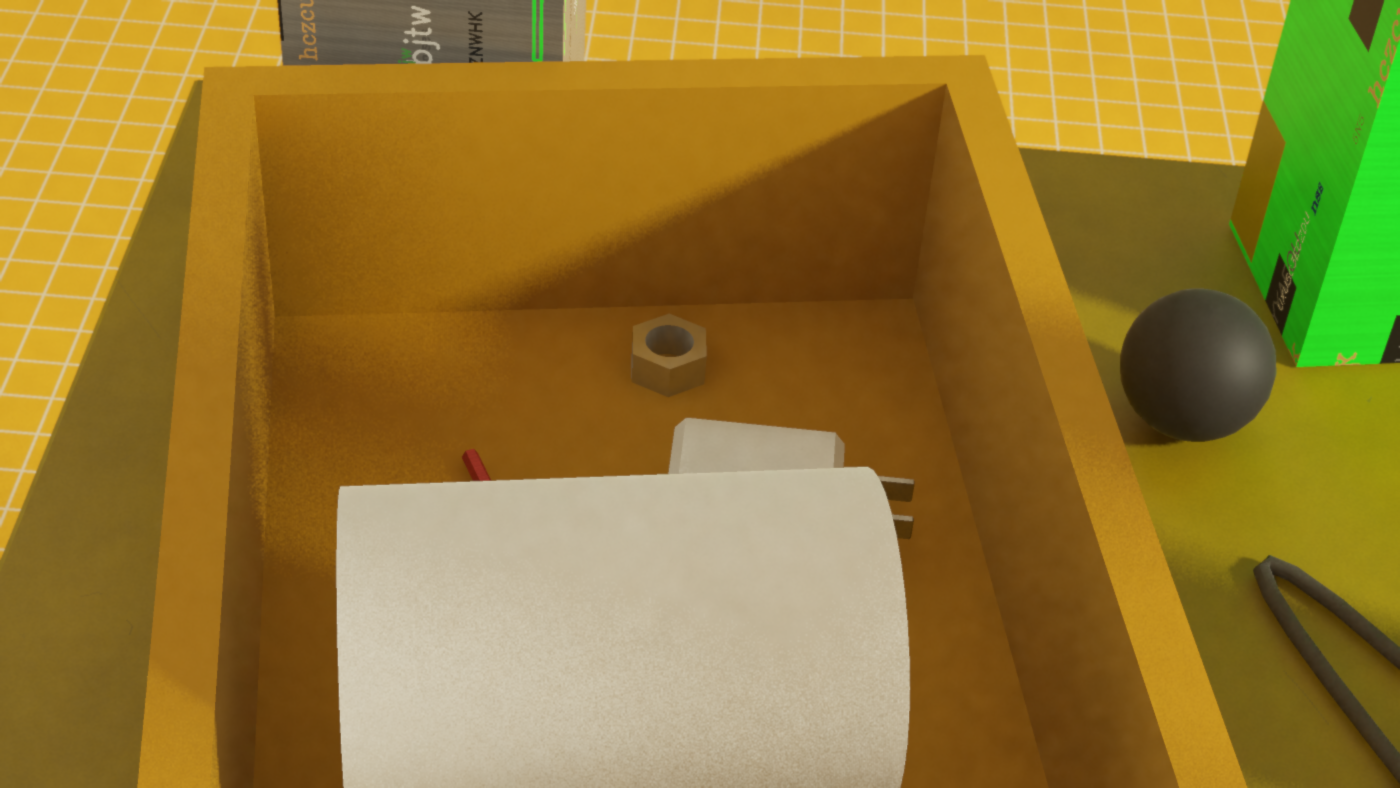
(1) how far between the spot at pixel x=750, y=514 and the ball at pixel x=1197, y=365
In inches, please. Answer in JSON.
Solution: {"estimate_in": 7.3}
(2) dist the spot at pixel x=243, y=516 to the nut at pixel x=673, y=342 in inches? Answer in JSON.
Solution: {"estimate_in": 5.9}
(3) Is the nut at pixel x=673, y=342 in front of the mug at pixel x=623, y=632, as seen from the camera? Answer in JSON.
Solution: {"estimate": false}
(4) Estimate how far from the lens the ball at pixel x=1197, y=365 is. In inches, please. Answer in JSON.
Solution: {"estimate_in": 22.1}
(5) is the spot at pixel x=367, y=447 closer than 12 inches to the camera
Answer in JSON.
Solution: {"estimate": false}
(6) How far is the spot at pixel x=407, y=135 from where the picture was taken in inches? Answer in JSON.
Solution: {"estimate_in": 22.3}
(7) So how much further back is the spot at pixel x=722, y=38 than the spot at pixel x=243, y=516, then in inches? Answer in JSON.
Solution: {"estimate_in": 71.0}
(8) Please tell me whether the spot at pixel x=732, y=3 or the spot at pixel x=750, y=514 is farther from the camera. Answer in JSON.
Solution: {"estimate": "spot at pixel x=732, y=3"}
